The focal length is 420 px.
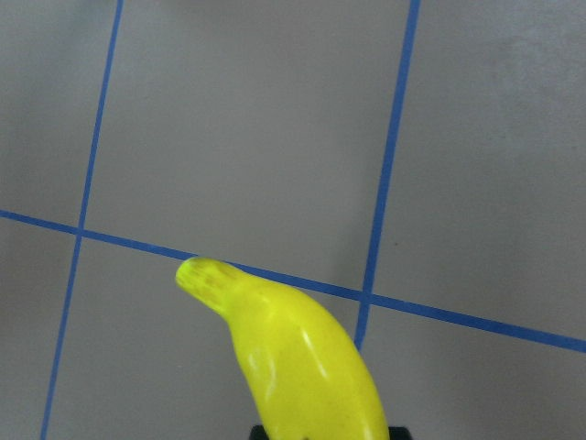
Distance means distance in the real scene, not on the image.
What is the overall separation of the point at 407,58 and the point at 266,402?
0.37 meters

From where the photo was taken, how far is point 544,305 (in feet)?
1.15

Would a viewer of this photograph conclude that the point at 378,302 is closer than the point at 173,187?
Yes

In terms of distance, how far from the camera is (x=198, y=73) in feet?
1.70

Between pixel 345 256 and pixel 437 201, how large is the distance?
0.10 meters

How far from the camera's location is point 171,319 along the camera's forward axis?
50.0cm

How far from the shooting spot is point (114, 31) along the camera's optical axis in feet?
1.92

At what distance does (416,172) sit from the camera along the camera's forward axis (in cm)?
40.2

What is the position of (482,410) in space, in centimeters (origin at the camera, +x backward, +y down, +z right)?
(-36.1, 16.4, 16.2)

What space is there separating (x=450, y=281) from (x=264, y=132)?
0.822 ft

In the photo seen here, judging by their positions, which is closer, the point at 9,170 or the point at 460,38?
the point at 460,38

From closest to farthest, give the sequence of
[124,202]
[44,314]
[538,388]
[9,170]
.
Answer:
[538,388], [124,202], [44,314], [9,170]

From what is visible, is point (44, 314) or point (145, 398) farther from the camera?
point (44, 314)

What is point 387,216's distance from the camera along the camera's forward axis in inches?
16.11

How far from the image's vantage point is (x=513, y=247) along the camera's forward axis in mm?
364

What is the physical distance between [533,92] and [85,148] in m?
0.54

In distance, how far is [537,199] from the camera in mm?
360

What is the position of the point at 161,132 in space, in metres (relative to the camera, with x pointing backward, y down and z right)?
(-0.534, -0.109, -0.166)

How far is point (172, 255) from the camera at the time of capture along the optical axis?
508mm

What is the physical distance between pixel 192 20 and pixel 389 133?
0.979ft

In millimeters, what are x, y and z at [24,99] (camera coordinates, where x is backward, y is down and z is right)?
(-652, -184, -417)

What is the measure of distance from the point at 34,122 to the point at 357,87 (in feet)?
1.64

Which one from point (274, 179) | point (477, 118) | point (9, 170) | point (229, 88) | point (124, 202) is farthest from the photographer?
point (9, 170)
